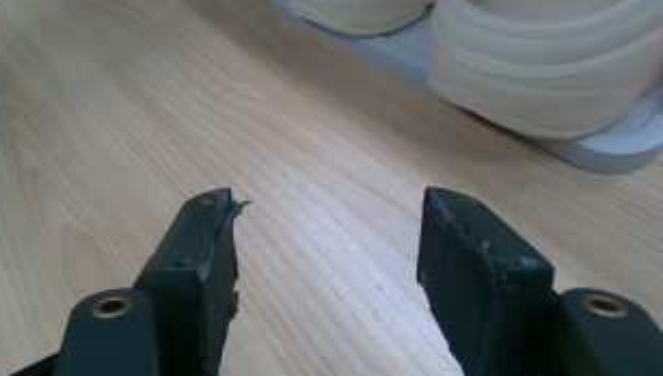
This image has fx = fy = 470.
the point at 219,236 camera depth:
8.5 cm
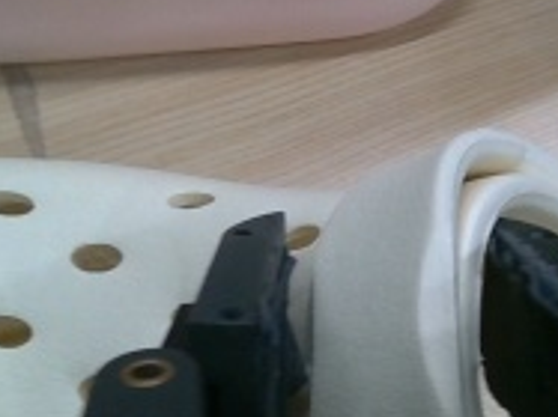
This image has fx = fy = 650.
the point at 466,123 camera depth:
21.4 cm
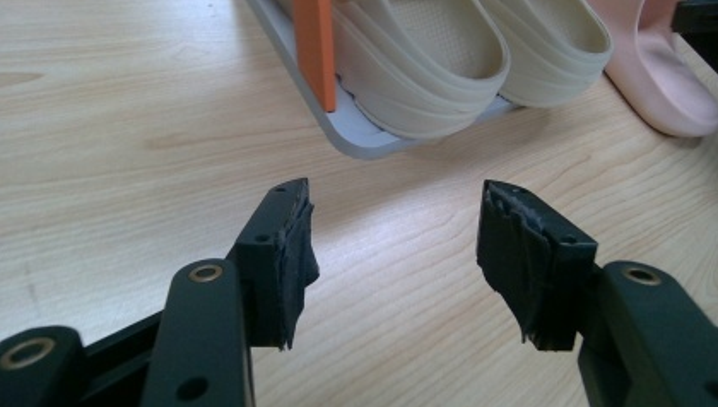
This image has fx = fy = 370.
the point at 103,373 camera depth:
6.1 cm
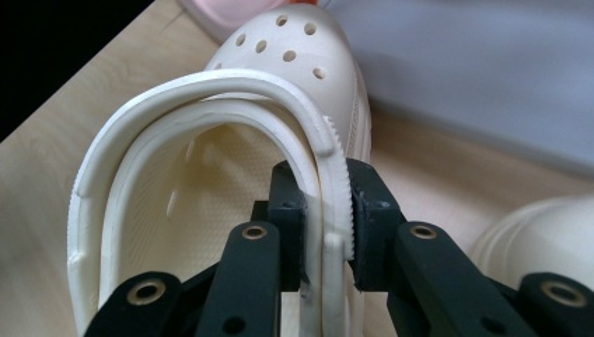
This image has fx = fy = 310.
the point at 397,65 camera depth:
21.6 cm
